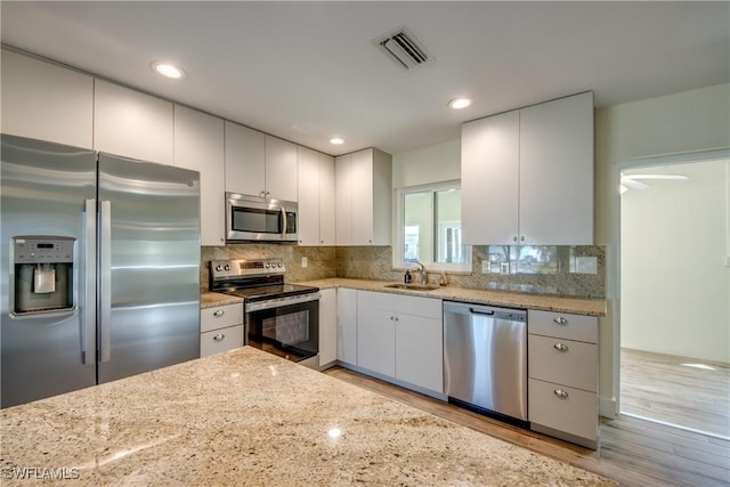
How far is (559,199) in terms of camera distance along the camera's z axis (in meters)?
2.29

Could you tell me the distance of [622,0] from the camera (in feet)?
4.45

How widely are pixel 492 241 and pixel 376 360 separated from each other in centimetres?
157

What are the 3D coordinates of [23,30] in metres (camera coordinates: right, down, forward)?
(-1.70, -1.06, 1.53)

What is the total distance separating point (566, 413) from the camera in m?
2.05

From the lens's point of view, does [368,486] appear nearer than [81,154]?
Yes

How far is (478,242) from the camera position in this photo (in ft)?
8.70

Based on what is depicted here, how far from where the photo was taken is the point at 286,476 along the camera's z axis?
1.95 feet

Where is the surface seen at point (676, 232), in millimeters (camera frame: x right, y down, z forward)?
(3666, -134, 3617)

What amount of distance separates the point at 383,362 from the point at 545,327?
4.85 ft

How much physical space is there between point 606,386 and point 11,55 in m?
4.39

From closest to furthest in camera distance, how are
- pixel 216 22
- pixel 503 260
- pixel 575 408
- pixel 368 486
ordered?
pixel 368 486
pixel 216 22
pixel 575 408
pixel 503 260

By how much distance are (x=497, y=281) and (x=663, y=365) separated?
2.27 m

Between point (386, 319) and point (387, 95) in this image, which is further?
point (386, 319)

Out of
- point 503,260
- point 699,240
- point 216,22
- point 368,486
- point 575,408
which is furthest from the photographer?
point 699,240

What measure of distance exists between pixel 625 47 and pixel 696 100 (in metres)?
1.00

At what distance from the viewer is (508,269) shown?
284cm

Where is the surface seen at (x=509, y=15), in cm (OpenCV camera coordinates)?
(68, -107, 145)

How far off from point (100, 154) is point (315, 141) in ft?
6.05

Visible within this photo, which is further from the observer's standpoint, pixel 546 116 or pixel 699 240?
pixel 699 240

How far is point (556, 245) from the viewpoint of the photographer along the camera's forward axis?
2.50 m

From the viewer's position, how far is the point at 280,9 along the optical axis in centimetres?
142

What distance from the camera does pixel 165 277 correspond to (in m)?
1.91
